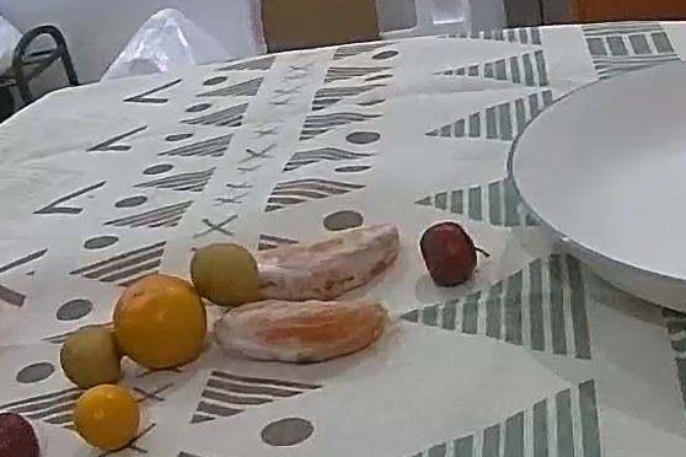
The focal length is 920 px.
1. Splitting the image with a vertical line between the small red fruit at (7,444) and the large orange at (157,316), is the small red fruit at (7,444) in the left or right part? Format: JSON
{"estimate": "left"}
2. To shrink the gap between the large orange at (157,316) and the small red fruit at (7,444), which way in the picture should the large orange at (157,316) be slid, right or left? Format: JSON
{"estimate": "left"}
